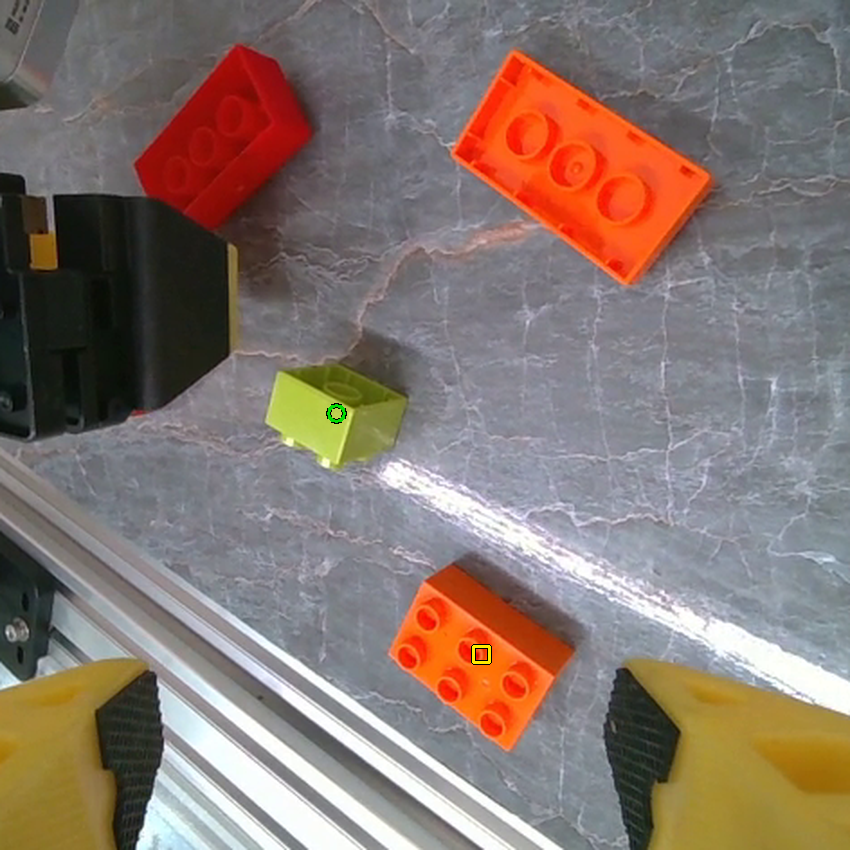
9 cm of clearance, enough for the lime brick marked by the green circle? Yes.
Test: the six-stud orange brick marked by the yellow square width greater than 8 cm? No.
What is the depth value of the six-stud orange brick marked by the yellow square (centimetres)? 20.7
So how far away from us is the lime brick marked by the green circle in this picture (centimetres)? 21.3
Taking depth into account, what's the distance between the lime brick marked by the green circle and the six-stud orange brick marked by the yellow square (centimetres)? 8.4
